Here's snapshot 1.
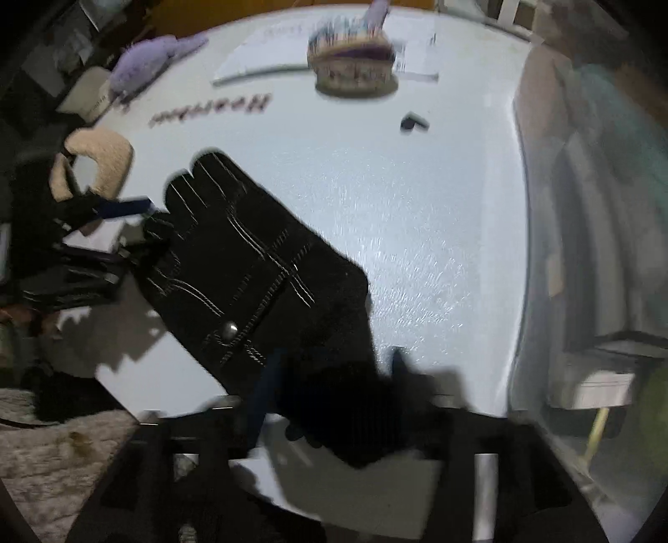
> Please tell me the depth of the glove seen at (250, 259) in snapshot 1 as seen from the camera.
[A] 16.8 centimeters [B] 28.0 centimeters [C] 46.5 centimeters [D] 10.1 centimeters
A
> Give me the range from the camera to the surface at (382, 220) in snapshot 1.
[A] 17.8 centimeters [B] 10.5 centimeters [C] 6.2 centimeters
A
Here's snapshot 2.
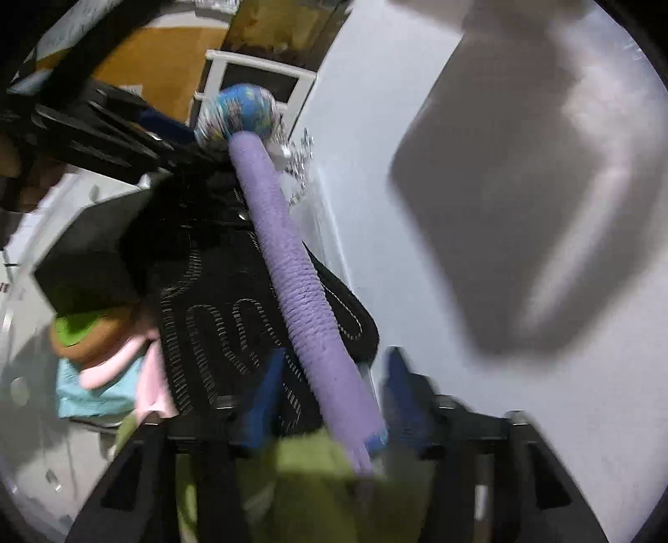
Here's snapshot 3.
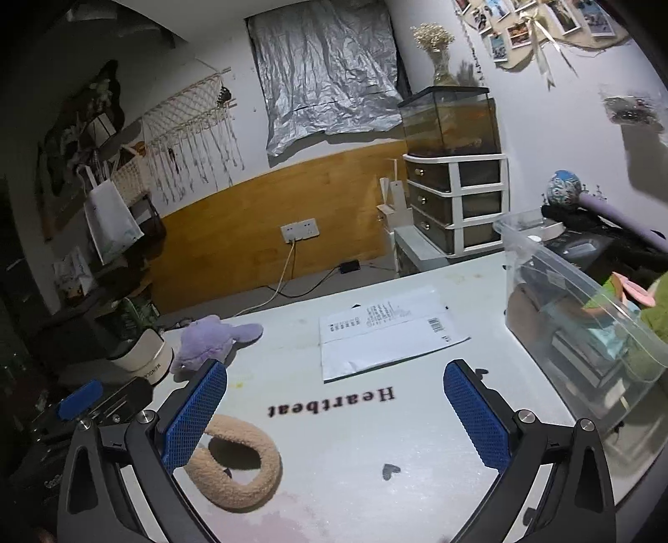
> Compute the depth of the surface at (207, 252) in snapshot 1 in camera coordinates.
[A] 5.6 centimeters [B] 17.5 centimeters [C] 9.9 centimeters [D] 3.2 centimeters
B
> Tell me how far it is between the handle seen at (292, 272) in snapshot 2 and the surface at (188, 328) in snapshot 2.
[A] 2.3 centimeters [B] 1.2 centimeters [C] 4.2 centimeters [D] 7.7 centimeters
D
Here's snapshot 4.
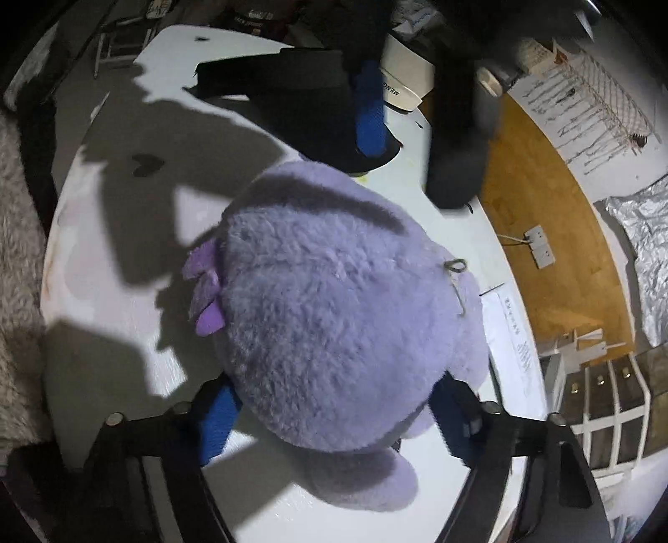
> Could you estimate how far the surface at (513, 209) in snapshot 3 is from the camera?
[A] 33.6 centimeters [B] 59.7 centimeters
B
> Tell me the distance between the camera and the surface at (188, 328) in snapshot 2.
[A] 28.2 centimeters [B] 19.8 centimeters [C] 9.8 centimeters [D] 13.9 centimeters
D
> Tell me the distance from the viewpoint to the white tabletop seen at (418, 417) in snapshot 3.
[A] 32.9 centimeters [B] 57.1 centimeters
A
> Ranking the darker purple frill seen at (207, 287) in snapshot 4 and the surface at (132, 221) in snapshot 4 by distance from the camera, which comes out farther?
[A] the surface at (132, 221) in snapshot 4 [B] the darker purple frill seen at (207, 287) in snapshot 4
A
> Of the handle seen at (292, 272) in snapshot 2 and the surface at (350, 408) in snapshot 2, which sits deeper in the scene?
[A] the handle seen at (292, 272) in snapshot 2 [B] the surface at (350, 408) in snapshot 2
A
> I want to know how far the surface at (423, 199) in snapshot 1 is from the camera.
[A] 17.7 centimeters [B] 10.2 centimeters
A
